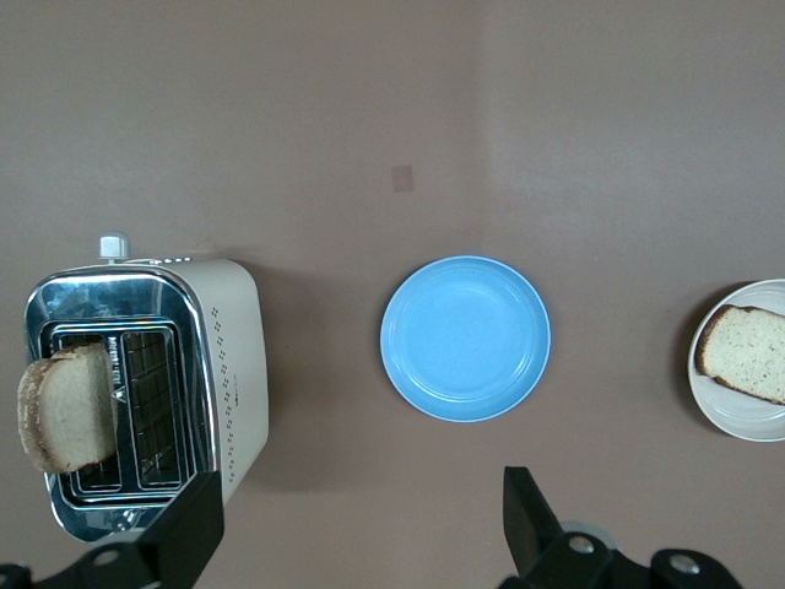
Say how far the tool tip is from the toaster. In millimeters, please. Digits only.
291
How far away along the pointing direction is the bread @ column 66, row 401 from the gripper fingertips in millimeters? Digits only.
211
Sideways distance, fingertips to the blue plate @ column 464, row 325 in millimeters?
right 91
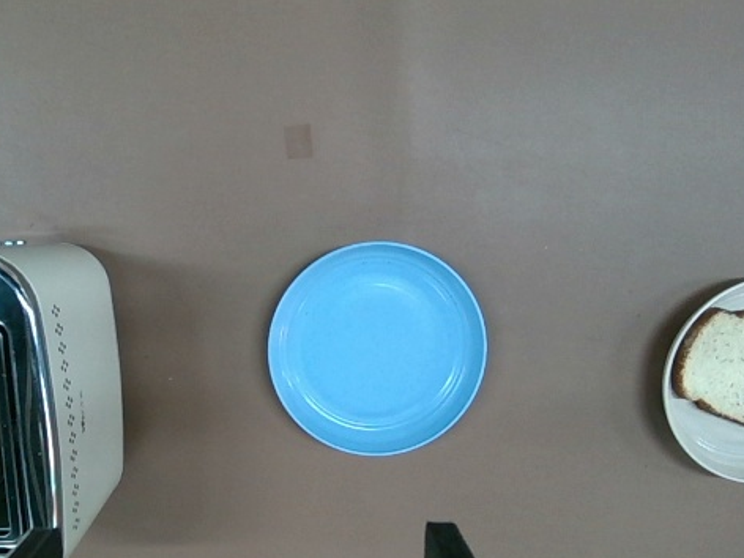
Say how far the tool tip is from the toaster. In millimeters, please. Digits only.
291
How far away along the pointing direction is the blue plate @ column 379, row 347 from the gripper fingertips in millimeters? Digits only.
409
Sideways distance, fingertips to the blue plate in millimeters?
right 95
